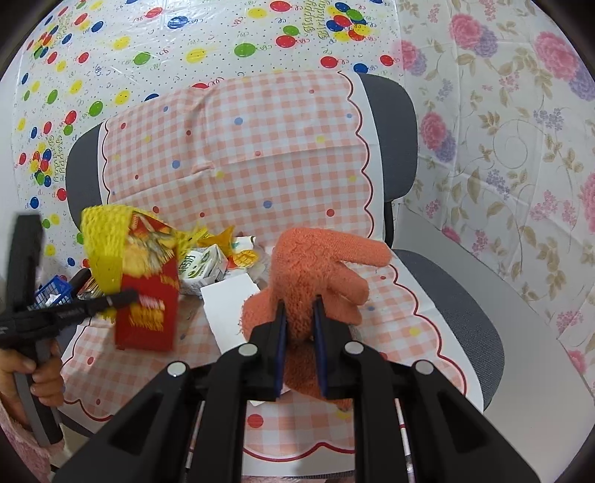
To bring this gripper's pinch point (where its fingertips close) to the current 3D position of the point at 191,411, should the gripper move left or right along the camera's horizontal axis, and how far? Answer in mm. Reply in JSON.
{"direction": "left", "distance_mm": 36}

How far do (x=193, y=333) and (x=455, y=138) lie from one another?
67.7cm

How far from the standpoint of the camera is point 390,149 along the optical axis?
368 mm

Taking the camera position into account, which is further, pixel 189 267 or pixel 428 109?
pixel 428 109

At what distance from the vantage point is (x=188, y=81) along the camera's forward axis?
1.309 feet

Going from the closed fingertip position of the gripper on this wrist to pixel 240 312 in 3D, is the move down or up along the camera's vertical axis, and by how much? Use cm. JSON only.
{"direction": "down", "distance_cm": 3.9}

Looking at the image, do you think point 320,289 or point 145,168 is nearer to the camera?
point 320,289

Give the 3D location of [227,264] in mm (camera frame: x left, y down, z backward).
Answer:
(105, 21, -336)

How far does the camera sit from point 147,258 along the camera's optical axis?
0.750 feet

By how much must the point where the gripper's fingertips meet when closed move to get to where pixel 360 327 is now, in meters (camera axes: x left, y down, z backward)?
(-0.078, 0.059, -0.136)

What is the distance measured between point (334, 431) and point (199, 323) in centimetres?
20.9

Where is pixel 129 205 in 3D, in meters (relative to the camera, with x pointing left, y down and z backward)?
(0.339, -0.092, -0.370)

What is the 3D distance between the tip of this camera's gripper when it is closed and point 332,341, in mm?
49

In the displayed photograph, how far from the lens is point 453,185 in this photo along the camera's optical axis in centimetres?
48.0

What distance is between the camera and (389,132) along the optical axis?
0.36 meters

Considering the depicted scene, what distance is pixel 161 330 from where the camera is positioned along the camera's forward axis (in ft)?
0.72

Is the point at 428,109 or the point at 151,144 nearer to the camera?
the point at 151,144

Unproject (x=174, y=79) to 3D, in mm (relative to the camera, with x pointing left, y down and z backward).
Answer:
(299, -419, -384)

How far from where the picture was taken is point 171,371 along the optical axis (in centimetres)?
6.1

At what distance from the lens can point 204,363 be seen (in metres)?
0.22

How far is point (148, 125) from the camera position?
32.3 centimetres

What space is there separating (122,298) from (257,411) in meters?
0.18

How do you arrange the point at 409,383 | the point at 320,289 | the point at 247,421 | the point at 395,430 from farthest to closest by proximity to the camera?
the point at 247,421 → the point at 320,289 → the point at 409,383 → the point at 395,430

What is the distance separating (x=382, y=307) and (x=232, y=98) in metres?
0.42

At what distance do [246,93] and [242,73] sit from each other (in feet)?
0.60

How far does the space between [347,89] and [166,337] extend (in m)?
0.48

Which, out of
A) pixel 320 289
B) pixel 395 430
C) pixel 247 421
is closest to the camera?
pixel 395 430
